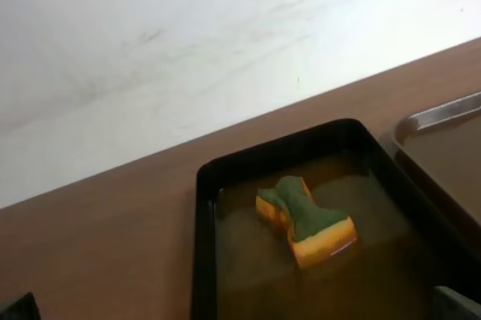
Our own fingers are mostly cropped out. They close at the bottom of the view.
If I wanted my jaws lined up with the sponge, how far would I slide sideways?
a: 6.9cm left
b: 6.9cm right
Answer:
b
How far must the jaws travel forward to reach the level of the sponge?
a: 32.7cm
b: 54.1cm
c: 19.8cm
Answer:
c
